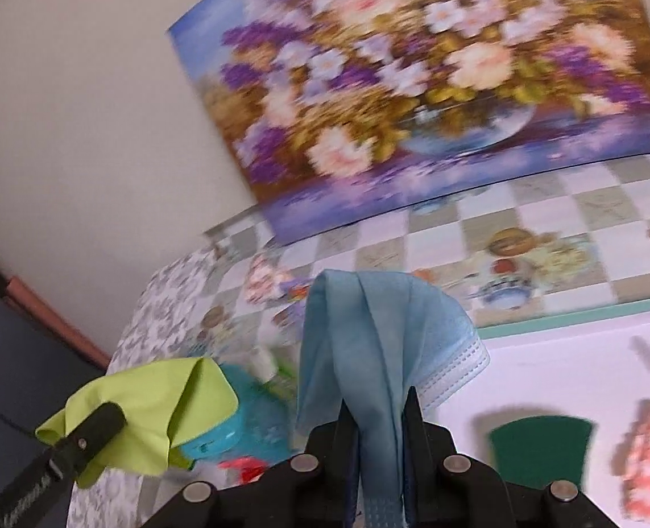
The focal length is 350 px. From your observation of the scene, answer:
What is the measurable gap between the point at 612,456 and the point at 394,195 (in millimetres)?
377

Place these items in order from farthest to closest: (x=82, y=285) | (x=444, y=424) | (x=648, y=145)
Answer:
(x=82, y=285)
(x=648, y=145)
(x=444, y=424)

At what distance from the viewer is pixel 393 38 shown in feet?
1.09

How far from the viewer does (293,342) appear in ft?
1.29

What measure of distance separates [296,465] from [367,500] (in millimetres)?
32

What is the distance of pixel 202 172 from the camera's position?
2.002 ft

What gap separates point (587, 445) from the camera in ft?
0.48

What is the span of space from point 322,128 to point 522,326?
32.8 centimetres

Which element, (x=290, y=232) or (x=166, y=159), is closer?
(x=290, y=232)

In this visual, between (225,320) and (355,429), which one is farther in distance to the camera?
(225,320)

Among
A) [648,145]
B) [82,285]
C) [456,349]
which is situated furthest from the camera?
[82,285]

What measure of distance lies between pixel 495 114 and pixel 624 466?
1.217ft

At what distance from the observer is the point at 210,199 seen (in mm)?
653

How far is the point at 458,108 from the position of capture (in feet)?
1.16

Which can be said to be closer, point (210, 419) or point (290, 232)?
point (210, 419)

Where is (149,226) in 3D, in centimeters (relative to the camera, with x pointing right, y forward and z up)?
(-41.0, 74.0, 9.6)

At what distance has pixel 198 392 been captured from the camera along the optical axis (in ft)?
0.61

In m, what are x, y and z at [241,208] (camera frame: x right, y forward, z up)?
(-0.161, 0.650, 0.107)

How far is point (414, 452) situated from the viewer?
75 mm

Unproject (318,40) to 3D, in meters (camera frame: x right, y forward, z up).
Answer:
(-0.018, 0.359, 0.270)

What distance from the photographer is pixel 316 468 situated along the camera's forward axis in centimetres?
7.2

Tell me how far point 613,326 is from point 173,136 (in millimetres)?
679

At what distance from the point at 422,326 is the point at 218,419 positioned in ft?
0.44
